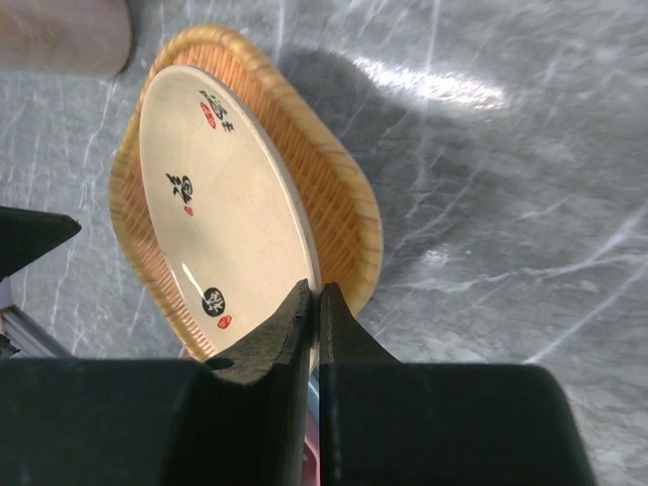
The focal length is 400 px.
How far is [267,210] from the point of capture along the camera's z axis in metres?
0.172

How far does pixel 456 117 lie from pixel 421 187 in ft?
0.150

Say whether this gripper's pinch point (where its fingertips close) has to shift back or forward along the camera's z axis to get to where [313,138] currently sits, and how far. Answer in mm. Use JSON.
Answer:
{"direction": "forward", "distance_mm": 48}

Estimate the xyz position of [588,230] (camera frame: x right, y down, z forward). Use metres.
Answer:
(0.136, -0.006, 0.209)

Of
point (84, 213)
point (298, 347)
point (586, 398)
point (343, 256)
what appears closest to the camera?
point (298, 347)

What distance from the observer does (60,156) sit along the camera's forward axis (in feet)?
1.506

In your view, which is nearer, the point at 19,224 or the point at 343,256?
the point at 343,256

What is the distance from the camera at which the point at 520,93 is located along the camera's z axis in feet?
0.685

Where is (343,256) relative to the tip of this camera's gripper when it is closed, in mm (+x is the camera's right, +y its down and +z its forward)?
(12, -10, 58)

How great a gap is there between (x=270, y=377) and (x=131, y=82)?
38.6 centimetres

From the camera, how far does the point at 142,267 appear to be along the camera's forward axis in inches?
12.18

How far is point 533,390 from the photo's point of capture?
3.2 centimetres

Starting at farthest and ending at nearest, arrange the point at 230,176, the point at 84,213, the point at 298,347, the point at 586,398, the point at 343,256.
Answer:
1. the point at 84,213
2. the point at 586,398
3. the point at 343,256
4. the point at 230,176
5. the point at 298,347

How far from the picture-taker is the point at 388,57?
23.9 centimetres

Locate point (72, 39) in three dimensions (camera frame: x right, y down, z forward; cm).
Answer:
(-20.3, -15.7, 30.7)

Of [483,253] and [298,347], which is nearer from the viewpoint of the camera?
[298,347]

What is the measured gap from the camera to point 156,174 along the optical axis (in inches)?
8.65

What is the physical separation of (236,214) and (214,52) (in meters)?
0.099

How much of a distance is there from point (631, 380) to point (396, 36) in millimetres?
235

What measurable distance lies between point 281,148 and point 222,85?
74 mm

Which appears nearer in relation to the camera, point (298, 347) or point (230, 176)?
point (298, 347)

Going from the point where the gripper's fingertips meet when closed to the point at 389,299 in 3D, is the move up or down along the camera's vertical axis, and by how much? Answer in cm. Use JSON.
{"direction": "down", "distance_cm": 2.3}

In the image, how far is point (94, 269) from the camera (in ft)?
1.594

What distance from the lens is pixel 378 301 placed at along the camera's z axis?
0.942 feet

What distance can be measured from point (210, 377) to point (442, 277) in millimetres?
233

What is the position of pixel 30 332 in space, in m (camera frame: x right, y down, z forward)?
(-0.496, 0.151, 0.648)

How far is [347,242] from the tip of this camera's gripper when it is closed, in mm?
58
